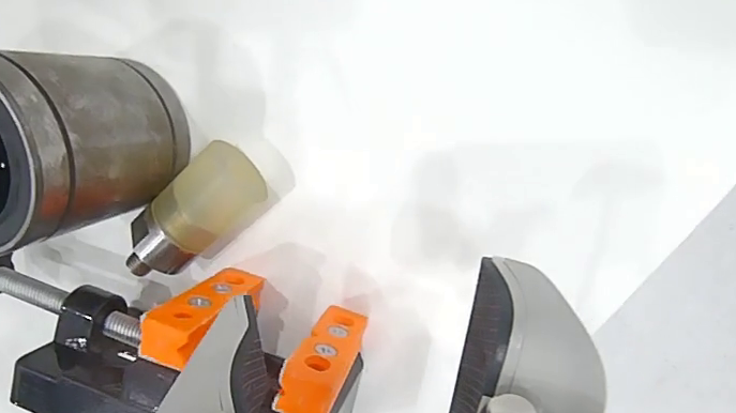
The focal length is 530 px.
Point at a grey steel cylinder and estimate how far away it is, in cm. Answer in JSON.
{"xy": [10, 150], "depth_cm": 11.9}
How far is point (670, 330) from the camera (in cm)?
74.8
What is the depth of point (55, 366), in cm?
16.7
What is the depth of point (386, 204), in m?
0.17
